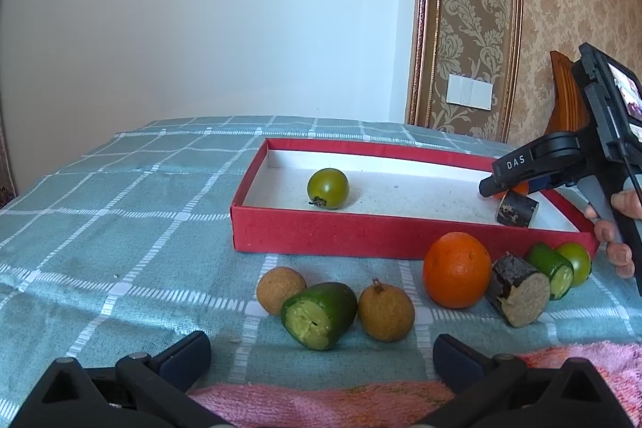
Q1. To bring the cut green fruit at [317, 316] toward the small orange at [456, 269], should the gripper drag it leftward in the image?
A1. no

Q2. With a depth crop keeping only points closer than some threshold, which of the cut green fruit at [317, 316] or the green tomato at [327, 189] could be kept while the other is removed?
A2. the cut green fruit

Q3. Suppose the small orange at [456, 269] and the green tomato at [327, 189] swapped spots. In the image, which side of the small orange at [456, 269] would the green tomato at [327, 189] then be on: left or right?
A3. right

